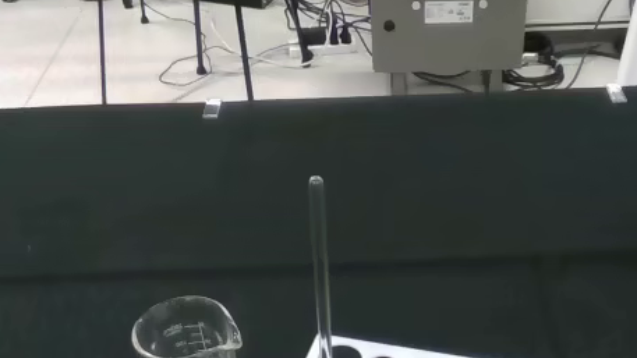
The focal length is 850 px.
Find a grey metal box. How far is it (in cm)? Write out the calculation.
Location: (450, 6)
Opposite edges: (371, 10), (526, 7)
Span in the image = √((526 - 371)² + (10 - 7)²) = 155 px
Real span ≈ 43.8 cm
Distance from the camera = focal length · real span / span in the image = 850 · 43.8 / 155 = 240.2 cm
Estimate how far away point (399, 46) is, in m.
2.489
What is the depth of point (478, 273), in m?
0.795
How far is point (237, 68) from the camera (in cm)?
280.0
